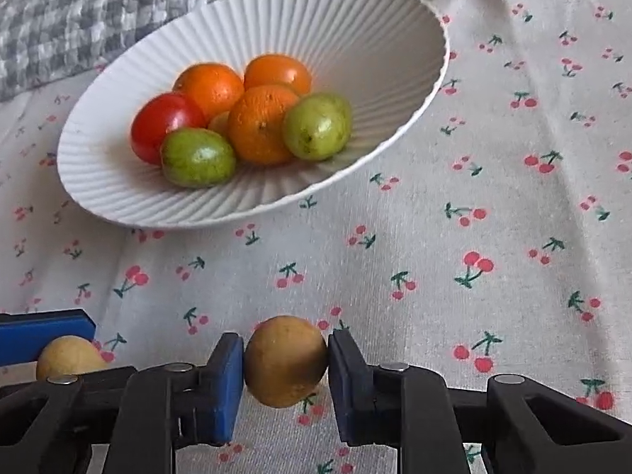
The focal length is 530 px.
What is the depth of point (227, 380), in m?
0.105
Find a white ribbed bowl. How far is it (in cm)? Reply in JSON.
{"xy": [371, 45], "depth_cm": 27.8}
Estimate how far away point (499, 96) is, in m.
0.258
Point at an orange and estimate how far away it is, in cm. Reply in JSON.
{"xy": [257, 115], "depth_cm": 22.8}
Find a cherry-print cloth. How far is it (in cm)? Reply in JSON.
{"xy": [615, 208], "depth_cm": 19.0}
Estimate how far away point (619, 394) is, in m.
0.141
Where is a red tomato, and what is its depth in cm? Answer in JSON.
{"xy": [166, 112], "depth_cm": 24.8}
